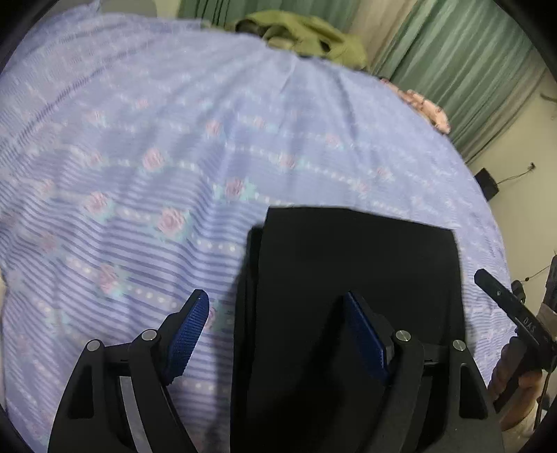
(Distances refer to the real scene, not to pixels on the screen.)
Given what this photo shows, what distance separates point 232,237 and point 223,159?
0.249 feet

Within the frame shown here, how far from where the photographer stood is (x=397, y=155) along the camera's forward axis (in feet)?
0.961

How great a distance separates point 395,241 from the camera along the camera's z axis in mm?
161

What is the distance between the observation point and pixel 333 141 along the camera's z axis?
0.238 metres

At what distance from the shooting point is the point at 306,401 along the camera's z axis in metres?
0.098

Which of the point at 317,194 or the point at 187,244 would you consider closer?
the point at 187,244

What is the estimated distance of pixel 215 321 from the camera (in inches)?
4.92

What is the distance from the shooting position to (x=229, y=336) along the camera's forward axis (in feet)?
0.405

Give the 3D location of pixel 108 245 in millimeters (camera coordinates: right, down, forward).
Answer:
(-119, 6, 119)

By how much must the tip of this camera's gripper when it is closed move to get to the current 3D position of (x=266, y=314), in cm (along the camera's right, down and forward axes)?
(-0.5, 1.1, -1.1)

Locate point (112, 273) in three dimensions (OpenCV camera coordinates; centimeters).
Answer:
(-11.0, 2.4, 11.3)

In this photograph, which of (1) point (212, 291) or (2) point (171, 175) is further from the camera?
(2) point (171, 175)

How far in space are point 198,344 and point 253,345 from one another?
3.5 cm

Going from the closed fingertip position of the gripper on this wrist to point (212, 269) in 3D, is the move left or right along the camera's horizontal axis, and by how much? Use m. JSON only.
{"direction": "left", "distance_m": 0.042}

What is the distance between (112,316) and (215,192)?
12.0 centimetres

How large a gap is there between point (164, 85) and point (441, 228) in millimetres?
396

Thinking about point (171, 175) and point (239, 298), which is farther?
point (171, 175)

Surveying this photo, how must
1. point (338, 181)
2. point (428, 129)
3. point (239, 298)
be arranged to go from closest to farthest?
point (239, 298), point (338, 181), point (428, 129)

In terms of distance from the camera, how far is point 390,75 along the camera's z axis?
46.79 inches

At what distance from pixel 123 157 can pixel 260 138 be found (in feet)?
0.452

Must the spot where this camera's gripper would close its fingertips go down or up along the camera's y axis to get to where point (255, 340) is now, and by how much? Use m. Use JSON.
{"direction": "down", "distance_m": 0.024}

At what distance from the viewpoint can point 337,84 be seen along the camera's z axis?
0.378 m

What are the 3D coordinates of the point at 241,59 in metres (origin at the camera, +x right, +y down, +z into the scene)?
(-0.071, -0.366, 0.326)

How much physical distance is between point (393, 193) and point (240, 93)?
0.236m

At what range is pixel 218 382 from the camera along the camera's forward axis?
4.23 inches

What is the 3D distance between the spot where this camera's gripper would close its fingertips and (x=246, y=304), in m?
0.019

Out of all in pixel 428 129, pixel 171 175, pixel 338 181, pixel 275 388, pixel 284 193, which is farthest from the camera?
pixel 428 129
